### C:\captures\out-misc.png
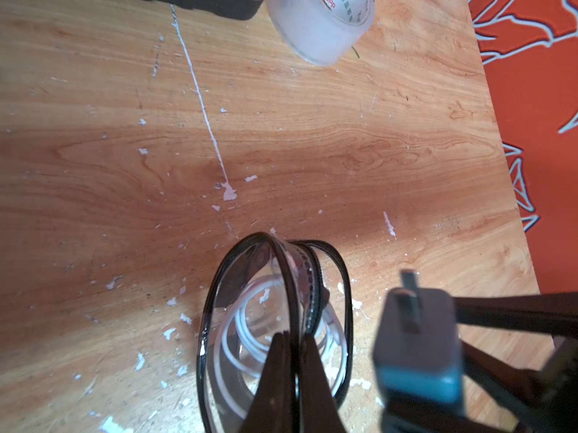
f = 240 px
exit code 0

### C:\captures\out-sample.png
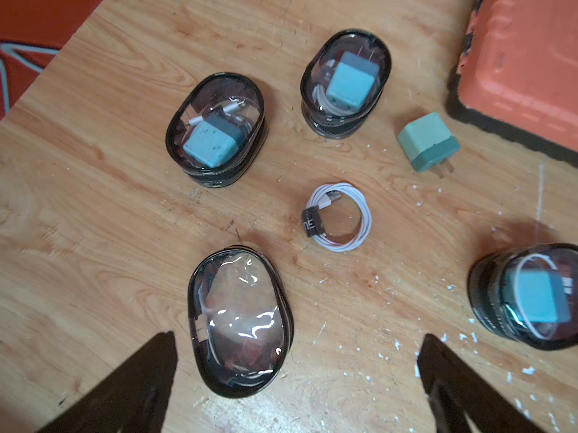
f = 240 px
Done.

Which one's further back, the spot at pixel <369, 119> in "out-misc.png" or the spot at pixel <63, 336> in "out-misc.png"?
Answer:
The spot at pixel <369, 119> in "out-misc.png".
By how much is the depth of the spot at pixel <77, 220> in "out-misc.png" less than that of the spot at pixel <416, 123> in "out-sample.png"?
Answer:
10.1 centimetres.
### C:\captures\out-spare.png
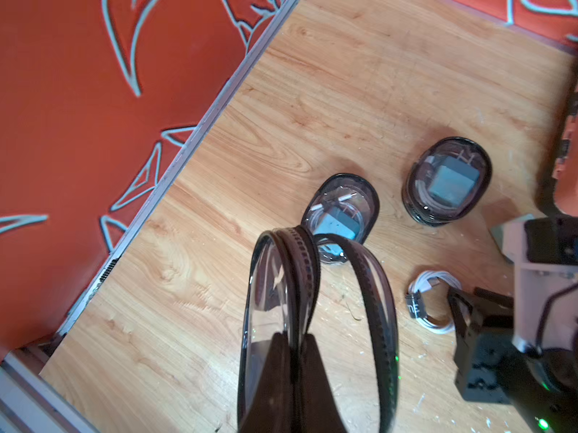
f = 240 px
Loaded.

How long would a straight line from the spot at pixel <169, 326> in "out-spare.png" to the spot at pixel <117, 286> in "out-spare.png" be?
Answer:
9.7 centimetres.
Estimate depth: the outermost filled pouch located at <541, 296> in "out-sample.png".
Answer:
19.7 centimetres.
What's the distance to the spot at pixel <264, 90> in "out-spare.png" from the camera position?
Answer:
37.4 centimetres.
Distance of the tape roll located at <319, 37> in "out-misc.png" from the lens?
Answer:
21.0 centimetres.
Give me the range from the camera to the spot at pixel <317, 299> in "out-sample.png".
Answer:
23.0 centimetres.
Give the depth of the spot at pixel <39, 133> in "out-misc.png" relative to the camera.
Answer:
13.5 centimetres.
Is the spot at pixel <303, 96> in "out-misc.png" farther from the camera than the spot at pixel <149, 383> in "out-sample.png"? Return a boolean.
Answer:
True
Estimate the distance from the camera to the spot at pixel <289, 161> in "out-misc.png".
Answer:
20.9 centimetres.
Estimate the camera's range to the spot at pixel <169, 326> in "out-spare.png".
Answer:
33.4 centimetres.
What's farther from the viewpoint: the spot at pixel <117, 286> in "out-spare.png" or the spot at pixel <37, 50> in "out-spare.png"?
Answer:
The spot at pixel <117, 286> in "out-spare.png".
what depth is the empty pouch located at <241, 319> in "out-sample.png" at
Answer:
22.7 centimetres.
